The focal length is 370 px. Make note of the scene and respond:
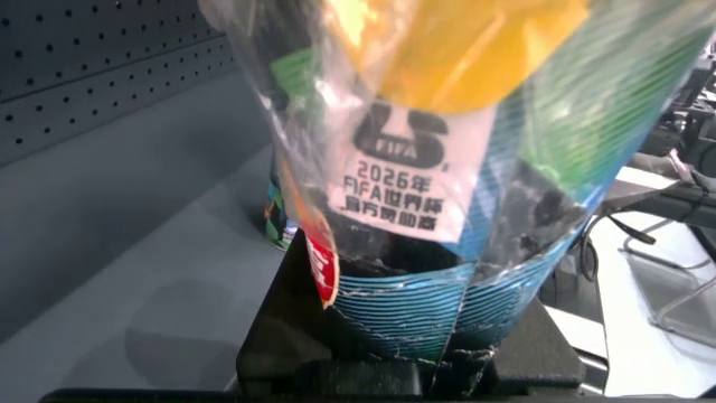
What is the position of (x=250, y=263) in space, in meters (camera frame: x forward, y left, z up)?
(0.326, 0.097, -0.052)

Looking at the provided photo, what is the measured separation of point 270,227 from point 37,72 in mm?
245

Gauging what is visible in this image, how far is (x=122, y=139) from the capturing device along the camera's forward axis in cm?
39.0

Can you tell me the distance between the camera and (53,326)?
24.4 cm

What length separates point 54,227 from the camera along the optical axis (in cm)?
29.4

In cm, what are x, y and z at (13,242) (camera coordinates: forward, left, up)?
(27.6, 26.4, -2.8)

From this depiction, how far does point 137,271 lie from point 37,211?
10.3 cm

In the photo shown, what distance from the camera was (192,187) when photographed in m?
0.370

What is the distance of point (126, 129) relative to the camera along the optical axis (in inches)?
15.90

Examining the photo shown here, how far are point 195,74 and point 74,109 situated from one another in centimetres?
17.6

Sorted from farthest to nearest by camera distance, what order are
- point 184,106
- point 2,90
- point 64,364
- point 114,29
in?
point 184,106
point 114,29
point 2,90
point 64,364

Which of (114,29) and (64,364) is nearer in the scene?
(64,364)

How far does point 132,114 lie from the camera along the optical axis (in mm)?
424

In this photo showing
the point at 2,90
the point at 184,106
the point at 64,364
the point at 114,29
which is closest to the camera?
the point at 64,364

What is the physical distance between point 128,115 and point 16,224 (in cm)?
17.9

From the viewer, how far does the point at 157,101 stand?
0.456 m

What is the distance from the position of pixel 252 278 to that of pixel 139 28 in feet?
1.015

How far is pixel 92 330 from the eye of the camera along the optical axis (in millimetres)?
248

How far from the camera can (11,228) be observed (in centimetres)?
28.3

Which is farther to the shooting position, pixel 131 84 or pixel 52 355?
pixel 131 84

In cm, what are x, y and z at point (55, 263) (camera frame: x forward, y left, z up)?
(27.4, 23.1, -4.4)

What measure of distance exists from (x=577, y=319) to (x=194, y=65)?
59.6 cm

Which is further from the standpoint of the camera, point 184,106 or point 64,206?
point 184,106
